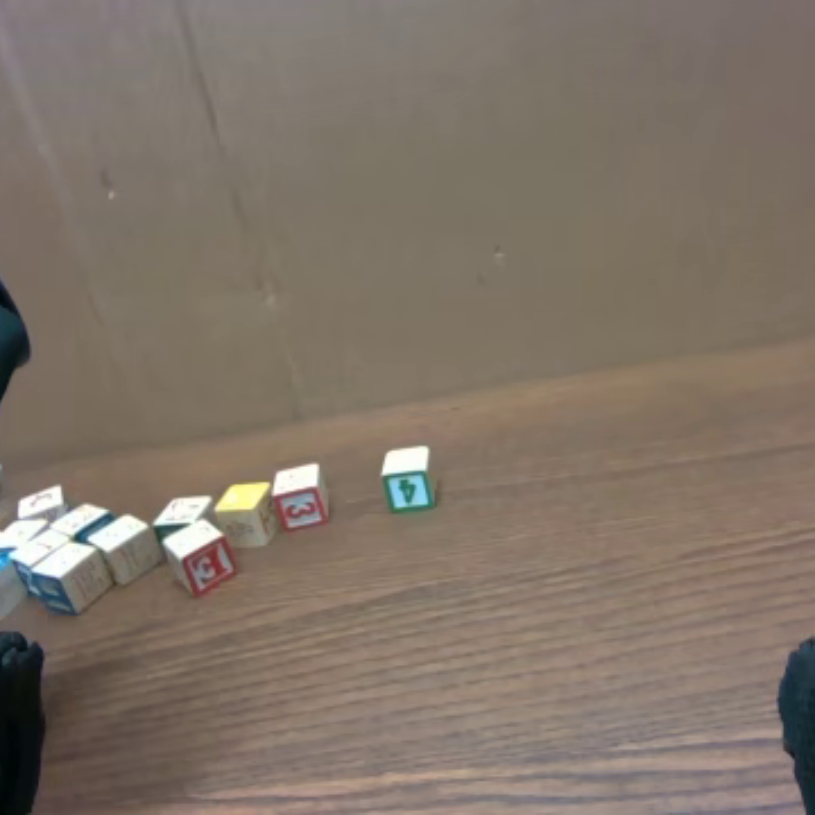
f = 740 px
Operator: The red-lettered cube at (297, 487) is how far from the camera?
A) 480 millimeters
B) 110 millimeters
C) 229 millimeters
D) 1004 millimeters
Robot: A
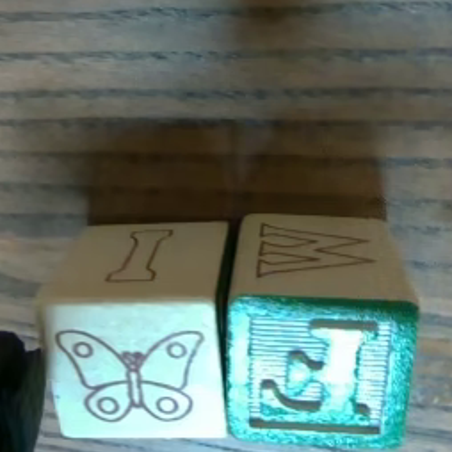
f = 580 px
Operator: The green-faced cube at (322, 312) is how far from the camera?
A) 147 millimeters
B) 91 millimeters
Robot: B
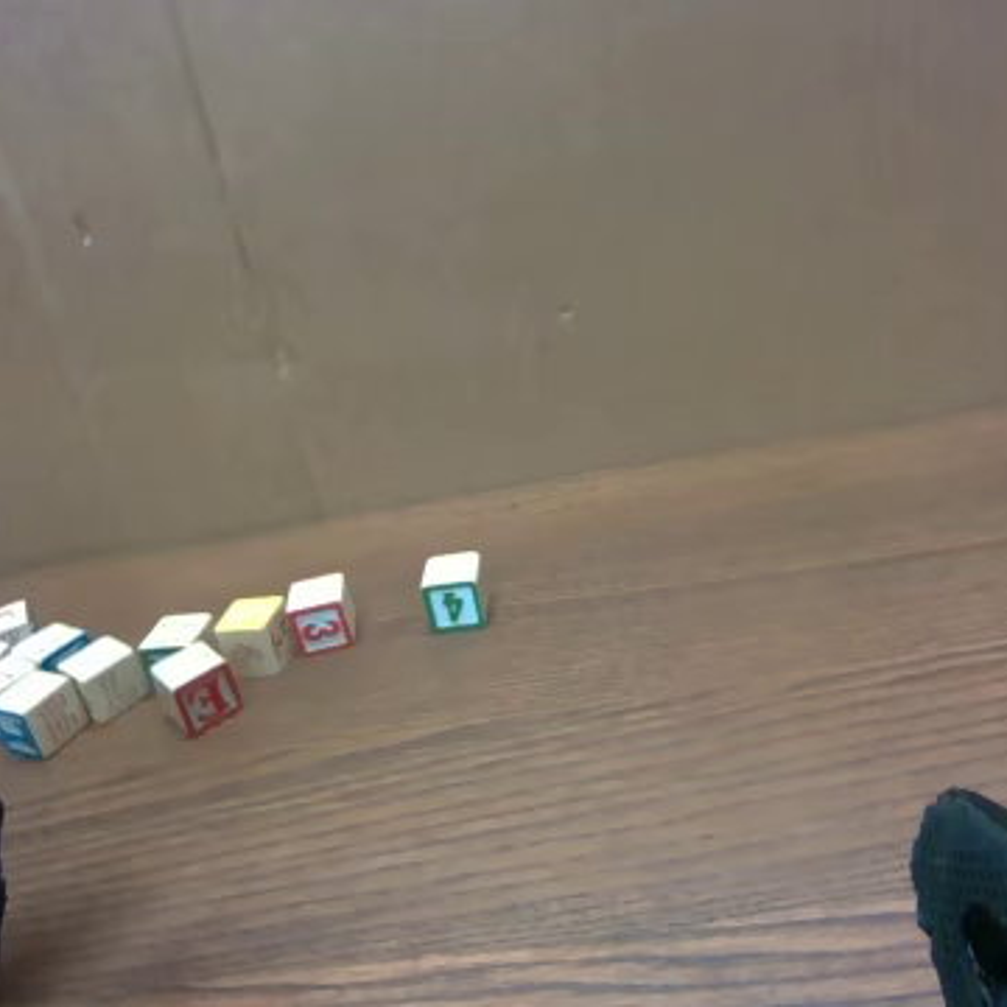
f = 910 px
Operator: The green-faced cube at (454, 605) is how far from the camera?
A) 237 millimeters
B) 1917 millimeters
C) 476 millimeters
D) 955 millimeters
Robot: C
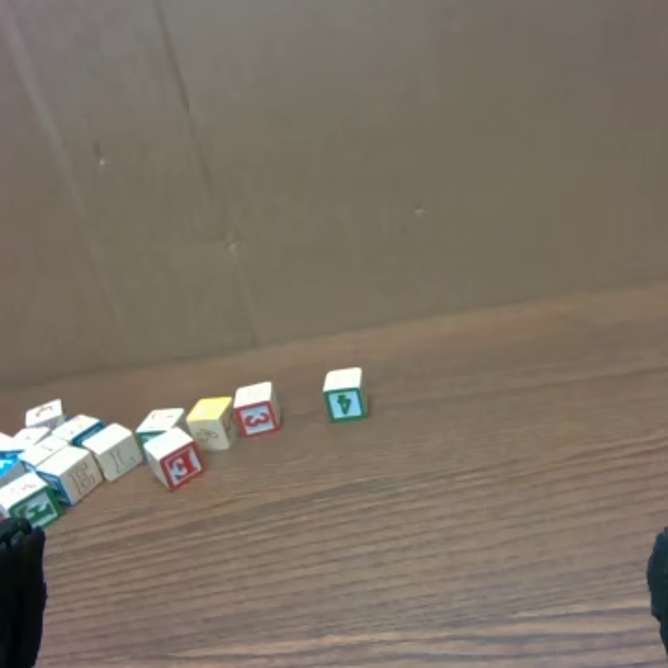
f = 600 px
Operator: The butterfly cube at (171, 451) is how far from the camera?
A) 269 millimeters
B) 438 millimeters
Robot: B
